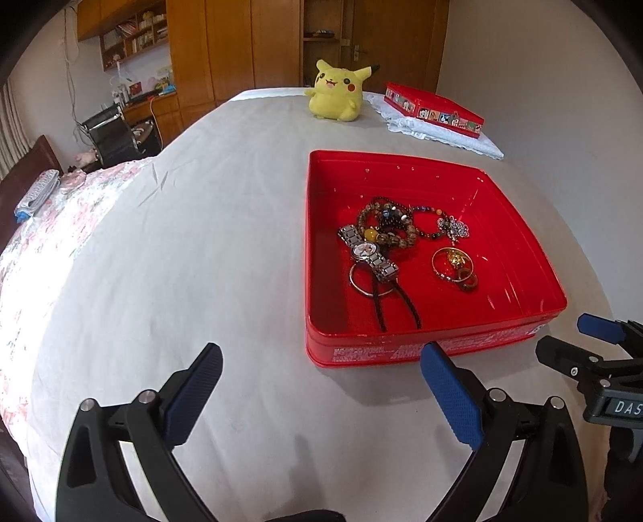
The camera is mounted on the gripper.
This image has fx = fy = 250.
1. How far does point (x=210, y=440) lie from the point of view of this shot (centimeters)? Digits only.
14.4
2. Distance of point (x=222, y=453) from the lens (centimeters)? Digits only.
13.8
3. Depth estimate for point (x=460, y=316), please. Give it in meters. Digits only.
0.217
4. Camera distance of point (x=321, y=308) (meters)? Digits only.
0.219
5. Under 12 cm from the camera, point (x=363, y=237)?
no
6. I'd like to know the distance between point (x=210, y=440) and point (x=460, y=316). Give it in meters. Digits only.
0.252
